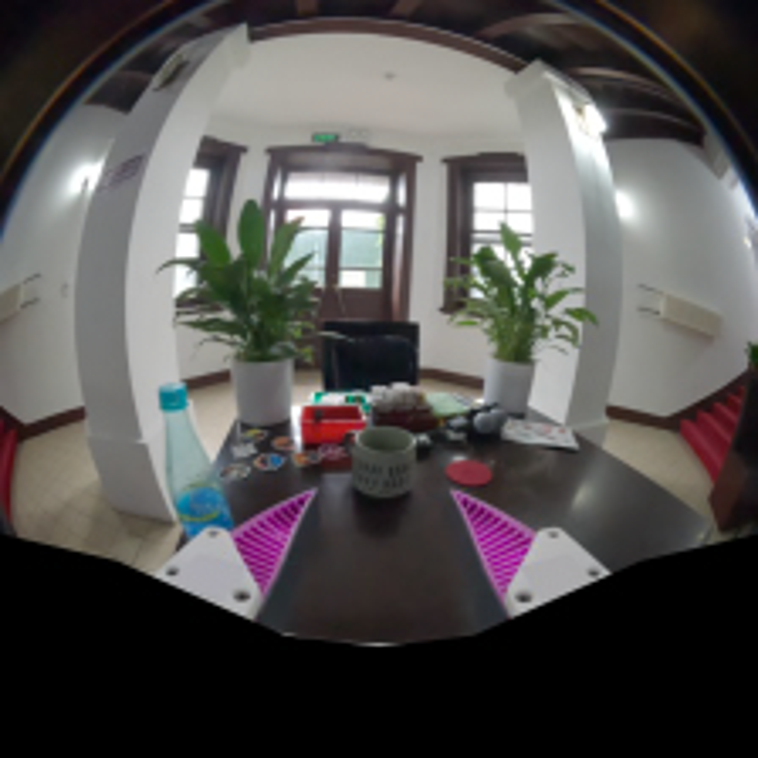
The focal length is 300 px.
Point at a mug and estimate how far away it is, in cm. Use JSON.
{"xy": [384, 455], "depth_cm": 41.5}
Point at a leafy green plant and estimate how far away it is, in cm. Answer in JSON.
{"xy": [532, 326], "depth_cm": 74.7}
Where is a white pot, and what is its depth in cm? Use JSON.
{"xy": [265, 390], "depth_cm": 65.3}
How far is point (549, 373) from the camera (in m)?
1.450
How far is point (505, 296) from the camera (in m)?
0.756
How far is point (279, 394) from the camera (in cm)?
67.4
